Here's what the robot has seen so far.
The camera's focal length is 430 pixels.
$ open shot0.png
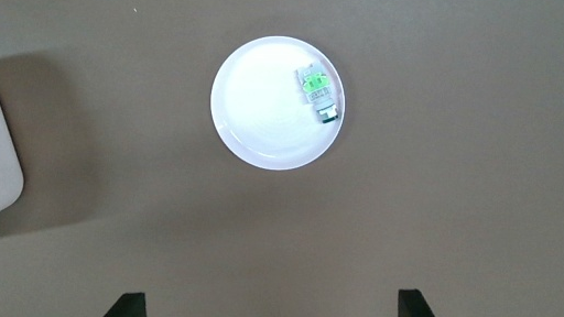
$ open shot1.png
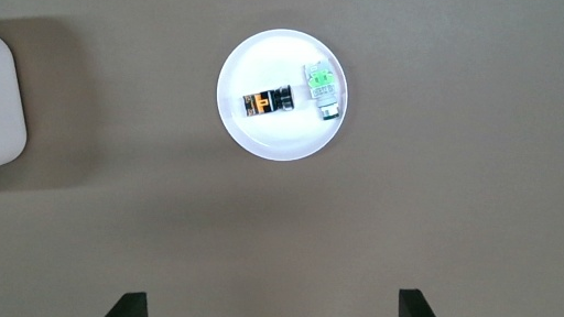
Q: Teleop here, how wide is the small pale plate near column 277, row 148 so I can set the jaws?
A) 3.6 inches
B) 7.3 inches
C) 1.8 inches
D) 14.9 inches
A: B) 7.3 inches
